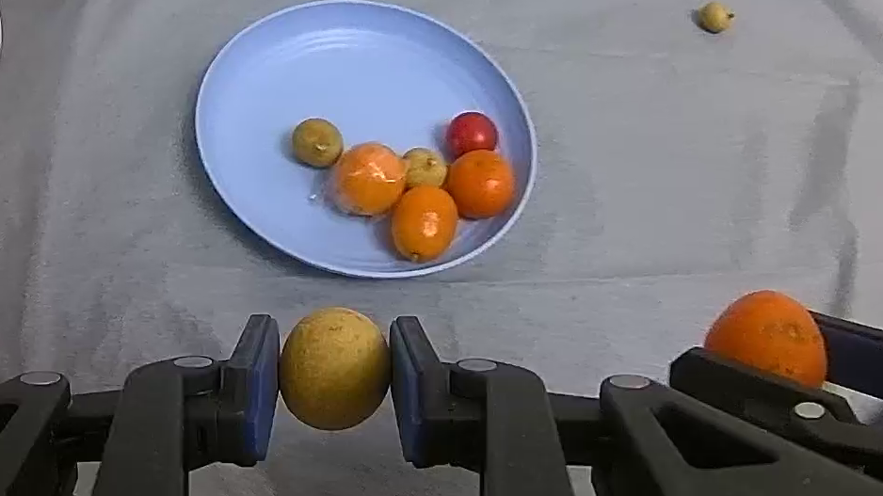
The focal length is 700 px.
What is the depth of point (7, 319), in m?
0.300
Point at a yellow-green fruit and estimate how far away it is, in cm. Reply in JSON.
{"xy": [333, 365], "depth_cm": 12.6}
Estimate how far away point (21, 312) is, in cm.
31.8
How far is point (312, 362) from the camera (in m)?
0.127
